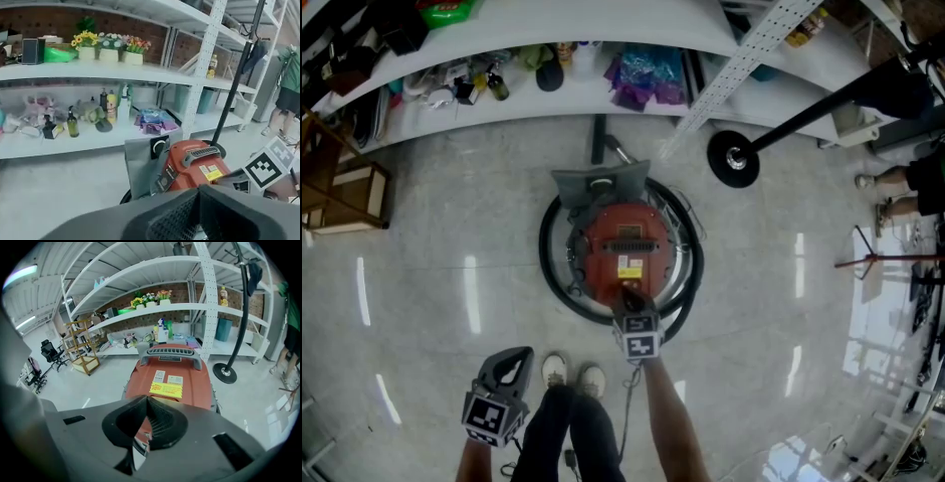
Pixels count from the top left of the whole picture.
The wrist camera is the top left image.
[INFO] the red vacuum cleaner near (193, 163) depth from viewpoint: 394 millimetres
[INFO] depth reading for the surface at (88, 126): 975 millimetres
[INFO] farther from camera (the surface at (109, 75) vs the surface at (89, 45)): The surface at (89, 45)
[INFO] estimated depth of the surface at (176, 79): 850 millimetres
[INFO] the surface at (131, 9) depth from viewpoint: 918 millimetres
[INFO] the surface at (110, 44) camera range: 837 millimetres
